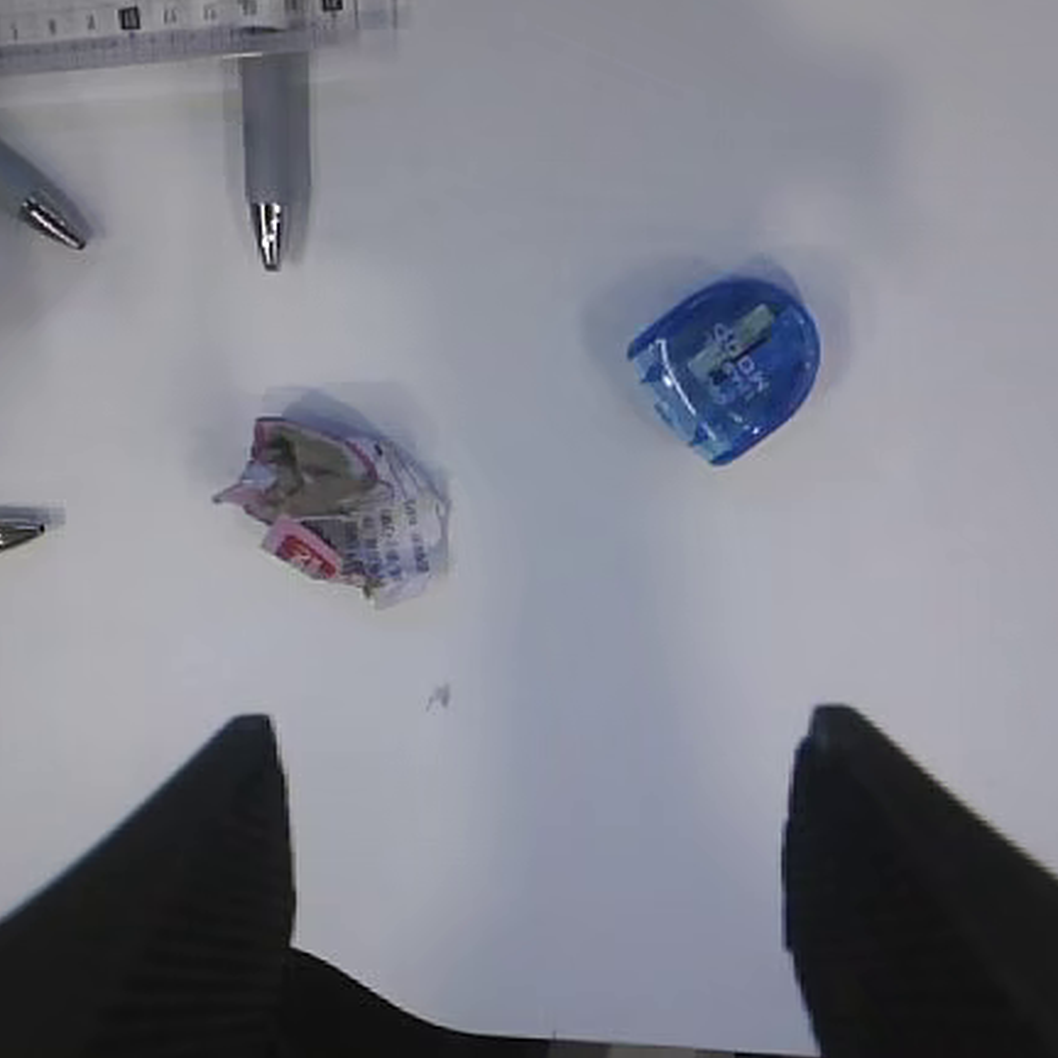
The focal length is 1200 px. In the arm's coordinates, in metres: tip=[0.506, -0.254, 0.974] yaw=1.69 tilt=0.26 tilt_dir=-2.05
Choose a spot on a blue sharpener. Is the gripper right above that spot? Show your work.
Blue sharpener: at (731, 363)
Where the gripper would land: (668, 409)
Gap right in the image ≈ 0.013 m
Gap up in the image ≈ 0.010 m
Image right, in the arm's axes = (cos(yaw), sin(yaw)) = (cos(1.69), sin(1.69)) = (-0.119, 0.993)
Image up, in the arm's axes = (-sin(yaw), cos(yaw)) = (-0.993, -0.119)
Move = gap right × image right + gap up × image up = 0.013 × (-0.119, 0.993) + 0.010 × (-0.993, -0.119) = (-0.011, 0.012) m
Goal = tip + move = (0.506, -0.254) + (-0.011, 0.012) = (0.495, -0.242) m
Distance to move = √((-0.011)² + 0.012²) = 0.016 m
Lined up (within 0.02 m)? 0.016 < 0.02, so yes
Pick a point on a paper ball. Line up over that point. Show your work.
Paper ball: at (336, 505)
Where the gripper would land: (668, 409)
Gap right in the image ≈ -0.079 m
Gap up in the image ≈ -0.026 m
Image right, in the arm's axes = (cos(yaw), sin(yaw)) = (cos(1.69), sin(1.69)) = (-0.119, 0.993)
Image up, in the arm's axes = (-sin(yaw), cos(yaw)) = (-0.993, -0.119)
Move = gap right × image right + gap up × image up = -0.079 × (-0.119, 0.993) + (-0.026) × (-0.993, -0.119) = (0.035, -0.075) m
Goal = tip + move = (0.506, -0.254) + (0.035, -0.075) = (0.541, -0.329) m
Distance to move = √(0.035² + (-0.075)²) = 0.083 m
Lined up before the move (within 0.02 m)? 0.083 ≥ 0.02, so no
